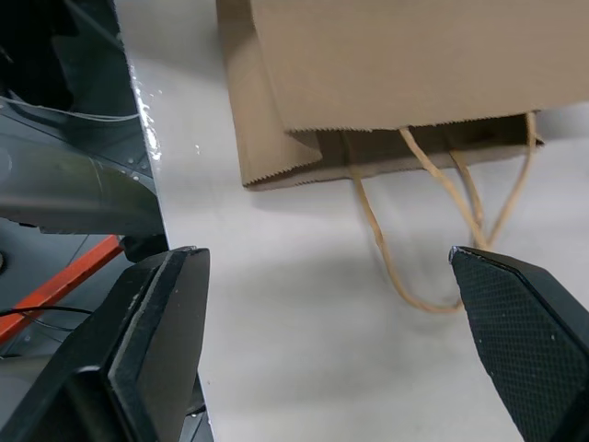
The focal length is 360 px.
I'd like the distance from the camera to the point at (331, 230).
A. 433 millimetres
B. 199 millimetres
B.

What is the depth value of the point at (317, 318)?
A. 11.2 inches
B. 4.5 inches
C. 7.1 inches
C.

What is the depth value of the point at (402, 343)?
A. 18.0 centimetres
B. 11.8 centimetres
A.

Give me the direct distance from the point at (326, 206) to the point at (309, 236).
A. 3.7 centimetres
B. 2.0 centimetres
B.

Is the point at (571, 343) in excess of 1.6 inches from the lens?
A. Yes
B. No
A.

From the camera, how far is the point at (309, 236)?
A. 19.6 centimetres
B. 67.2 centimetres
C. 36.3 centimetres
A.

